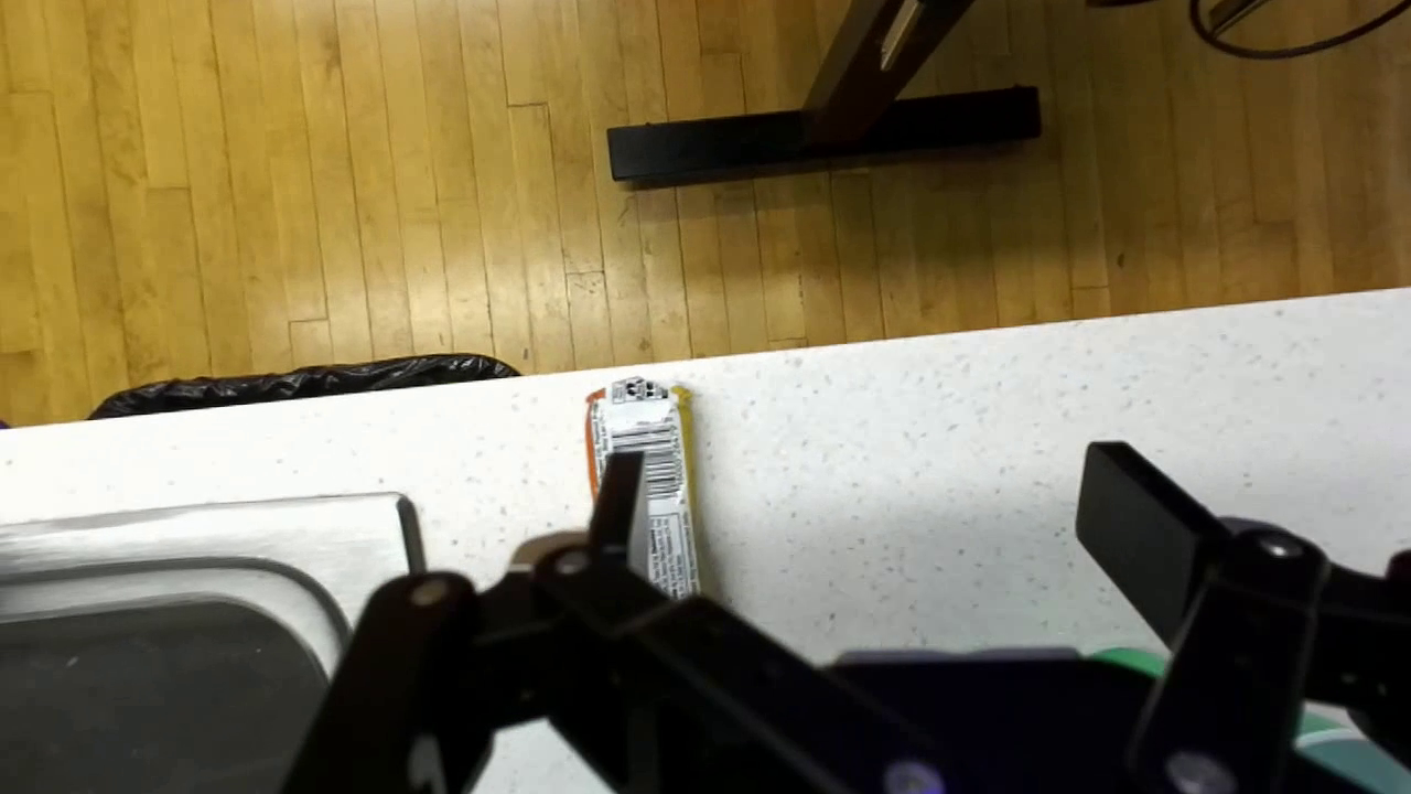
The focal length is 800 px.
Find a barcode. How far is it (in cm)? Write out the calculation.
Location: (664, 467)
Endpoints: (643, 426), (651, 497)
Span in the image = √((651 - 643)² + (497 - 426)²) = 71 px
Actual span ≈ 2.8 cm
Depth = focal length · actual span / span in the image = 800 · 2.8 / 71 = 31.5 cm
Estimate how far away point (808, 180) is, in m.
1.20
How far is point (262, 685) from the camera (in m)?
0.34
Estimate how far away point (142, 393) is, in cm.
67.9
